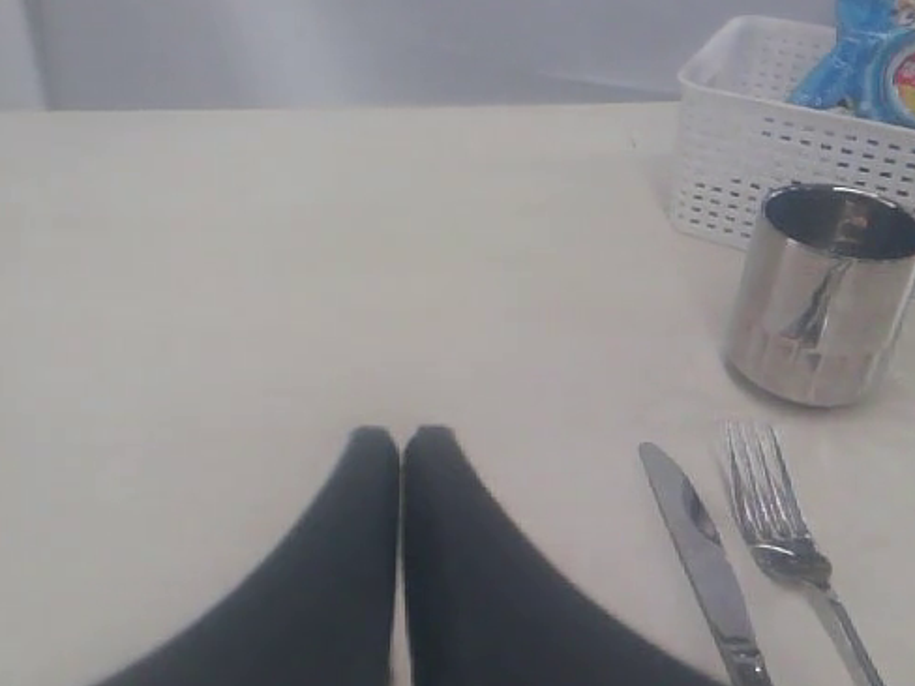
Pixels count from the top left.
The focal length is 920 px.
If you measured the steel cup located at x=824, y=293 with a tape, what would you get along its longest side (centimetres)? Digits only. 9.8
please estimate depth for the knife located at x=702, y=561
Measure in centimetres. Digits only. 33.6
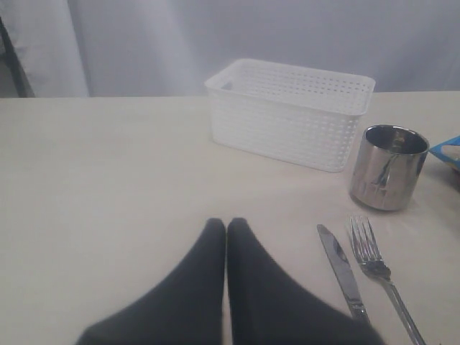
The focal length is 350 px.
please estimate depth for the table located at x=108, y=180
Measure in centimetres. Digits only. 45.8
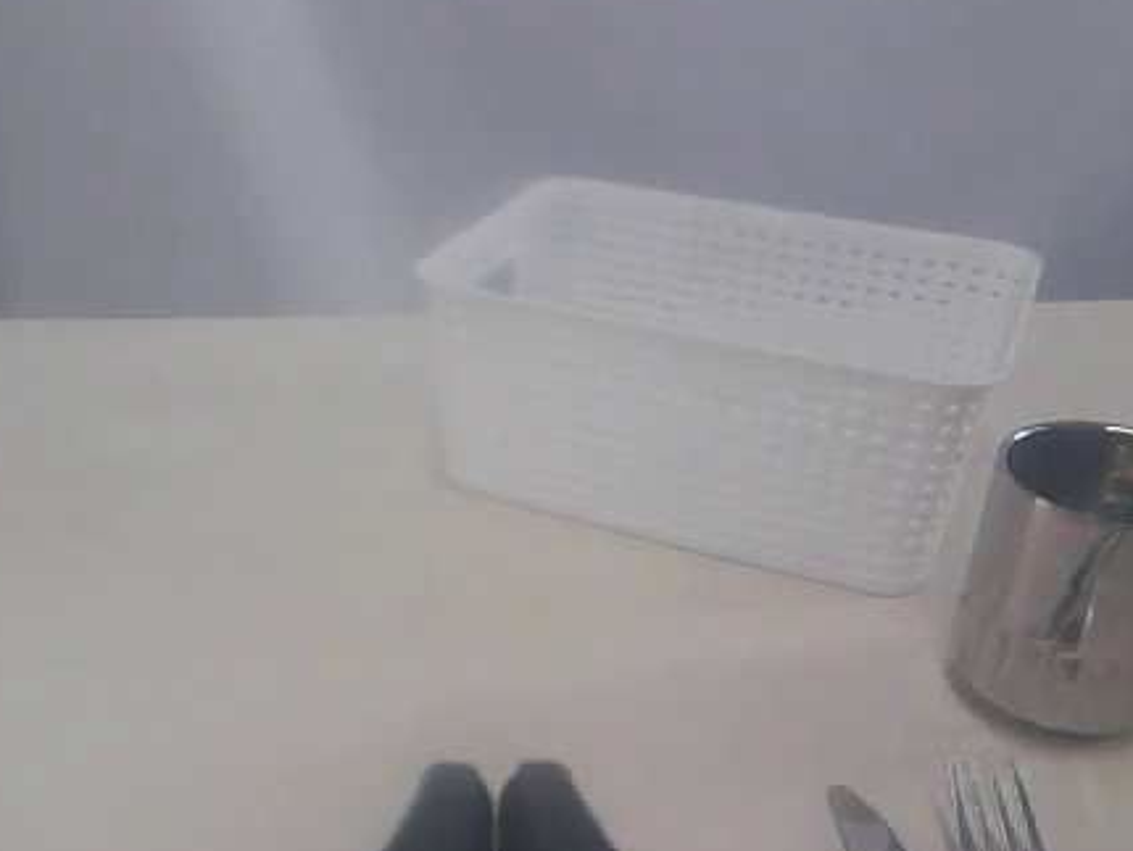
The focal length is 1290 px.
please estimate depth for the basket located at x=720, y=359
Measure in centimetres. Digits only. 44.4
